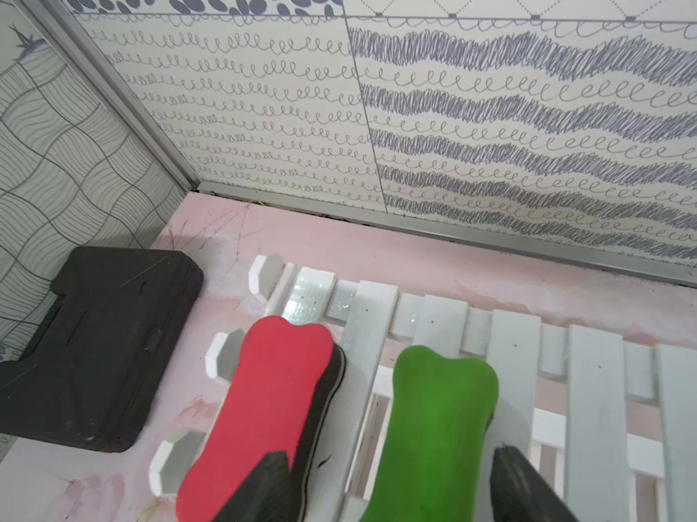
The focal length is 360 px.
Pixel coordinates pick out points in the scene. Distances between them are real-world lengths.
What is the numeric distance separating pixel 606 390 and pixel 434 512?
3.26 inches

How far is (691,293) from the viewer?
386mm

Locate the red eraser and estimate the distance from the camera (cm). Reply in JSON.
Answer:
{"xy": [265, 415], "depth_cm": 13.1}

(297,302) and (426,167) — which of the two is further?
(426,167)

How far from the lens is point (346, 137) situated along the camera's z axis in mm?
476

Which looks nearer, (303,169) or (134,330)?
(134,330)

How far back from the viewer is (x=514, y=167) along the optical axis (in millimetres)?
406

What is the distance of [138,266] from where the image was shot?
0.522 meters

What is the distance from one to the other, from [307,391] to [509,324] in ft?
0.279

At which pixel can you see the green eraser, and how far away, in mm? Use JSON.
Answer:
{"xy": [429, 449], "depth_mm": 99}

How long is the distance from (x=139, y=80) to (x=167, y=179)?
7.03 inches

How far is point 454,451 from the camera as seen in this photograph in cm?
9.8

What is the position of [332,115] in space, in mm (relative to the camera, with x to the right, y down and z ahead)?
(-17, -168, 456)

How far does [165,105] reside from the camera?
0.576 meters

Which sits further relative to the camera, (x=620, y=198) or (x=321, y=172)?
(x=321, y=172)

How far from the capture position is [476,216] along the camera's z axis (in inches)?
19.57

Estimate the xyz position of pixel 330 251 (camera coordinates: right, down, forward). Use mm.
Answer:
(-23, -13, 541)

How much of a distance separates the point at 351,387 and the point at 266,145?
1.552 ft

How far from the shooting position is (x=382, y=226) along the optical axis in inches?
22.01
